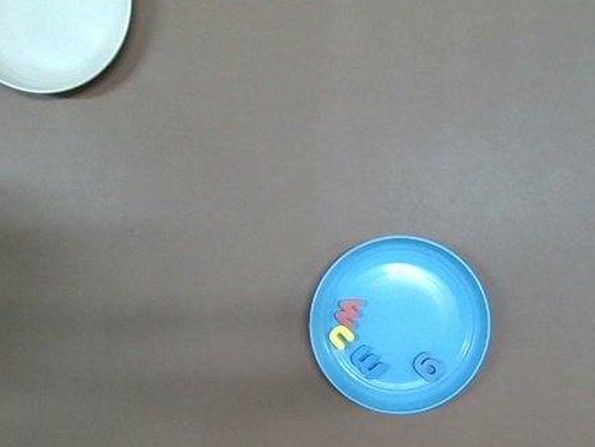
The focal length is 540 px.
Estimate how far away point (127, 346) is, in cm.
61.7
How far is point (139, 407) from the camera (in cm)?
62.5
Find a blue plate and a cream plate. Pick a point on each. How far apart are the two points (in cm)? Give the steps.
Blue plate: pixel (397, 309), depth ≈ 60.2 cm
Cream plate: pixel (42, 26), depth ≈ 57.8 cm
Gap across the image ≈ 49.6 cm
Depth gap = 60.2 - 57.8 = 2.4 cm
Distance = √(gap across the image² + depth gap²) = √(49.6² + 2.4²) = 49.7 cm
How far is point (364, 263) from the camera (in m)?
0.594
